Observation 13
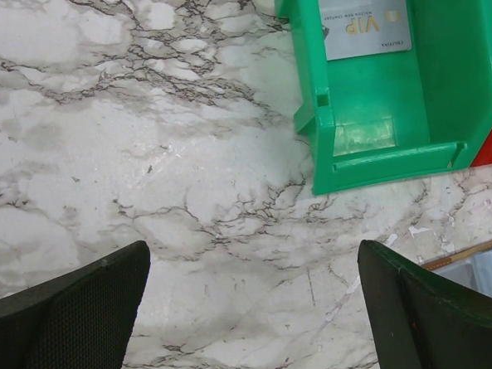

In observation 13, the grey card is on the right.
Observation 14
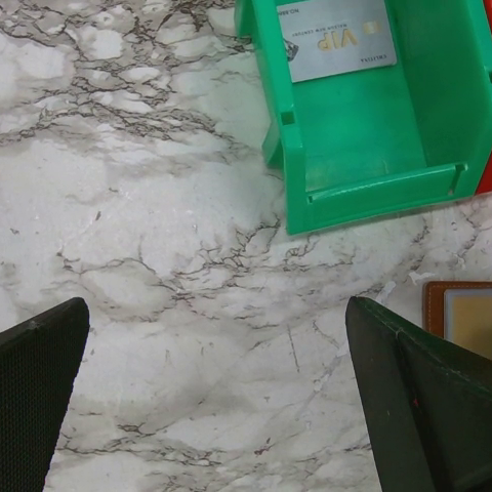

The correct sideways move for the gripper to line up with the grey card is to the right.
